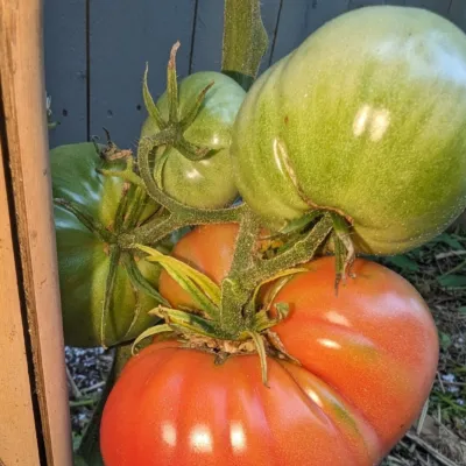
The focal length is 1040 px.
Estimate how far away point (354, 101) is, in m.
0.294
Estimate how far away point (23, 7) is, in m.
0.259
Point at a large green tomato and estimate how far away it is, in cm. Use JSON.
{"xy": [369, 128], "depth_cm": 29.6}
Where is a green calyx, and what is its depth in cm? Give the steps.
Pixel: (238, 291)
Opposite edges: (135, 343), (331, 228)
Span in the image = sqrt((331 - 135)^2 + (343 - 228)^2) = 227 px
True span ≈ 7.9 cm
Depth = focal length * true span / span in the image = 1040 * 7.9 / 227 = 36.2 cm
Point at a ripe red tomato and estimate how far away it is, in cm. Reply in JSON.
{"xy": [279, 426], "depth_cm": 35.5}
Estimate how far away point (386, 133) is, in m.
0.296
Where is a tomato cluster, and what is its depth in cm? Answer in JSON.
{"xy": [270, 273], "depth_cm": 34.7}
